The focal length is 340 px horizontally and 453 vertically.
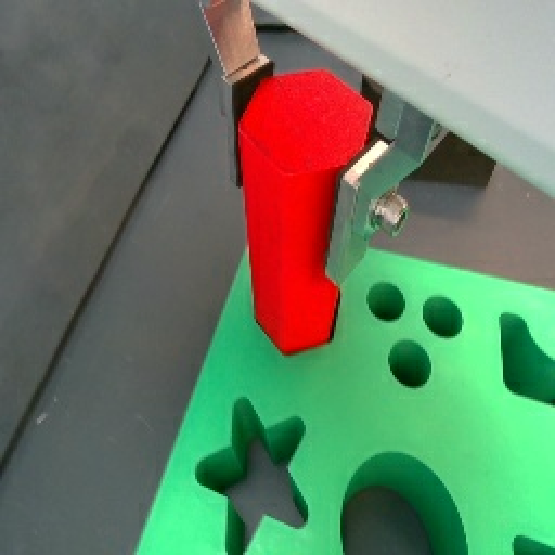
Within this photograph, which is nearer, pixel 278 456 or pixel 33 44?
pixel 278 456

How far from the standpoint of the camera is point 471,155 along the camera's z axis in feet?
0.96

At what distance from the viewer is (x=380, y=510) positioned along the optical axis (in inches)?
7.47

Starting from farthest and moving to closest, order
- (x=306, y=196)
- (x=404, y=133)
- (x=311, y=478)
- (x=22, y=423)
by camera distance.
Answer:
(x=22, y=423) > (x=311, y=478) > (x=306, y=196) > (x=404, y=133)

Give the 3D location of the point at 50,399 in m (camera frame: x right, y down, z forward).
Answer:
(-0.162, 0.066, 0.248)

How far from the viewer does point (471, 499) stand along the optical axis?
150 millimetres

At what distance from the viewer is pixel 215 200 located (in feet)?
1.09

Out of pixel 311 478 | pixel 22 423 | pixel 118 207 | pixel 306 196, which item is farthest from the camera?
pixel 118 207

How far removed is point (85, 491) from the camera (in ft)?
0.71

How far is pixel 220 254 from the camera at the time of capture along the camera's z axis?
29.9 cm

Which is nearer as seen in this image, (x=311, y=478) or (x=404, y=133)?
(x=404, y=133)

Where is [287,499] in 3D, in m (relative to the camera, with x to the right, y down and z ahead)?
(0.010, 0.096, 0.197)

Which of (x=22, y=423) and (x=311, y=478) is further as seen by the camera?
(x=22, y=423)

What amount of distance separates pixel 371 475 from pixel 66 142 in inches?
12.42

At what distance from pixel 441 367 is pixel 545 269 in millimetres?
152

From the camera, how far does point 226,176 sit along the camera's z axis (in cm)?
34.8

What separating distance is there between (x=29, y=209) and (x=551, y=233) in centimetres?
42.3

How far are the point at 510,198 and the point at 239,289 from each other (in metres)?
0.25

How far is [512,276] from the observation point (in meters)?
0.26

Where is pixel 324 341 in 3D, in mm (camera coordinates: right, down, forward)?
(30, 26, 193)

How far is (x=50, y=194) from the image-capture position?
0.924ft

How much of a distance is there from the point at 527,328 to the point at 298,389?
13.0cm

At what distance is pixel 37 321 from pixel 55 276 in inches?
1.19
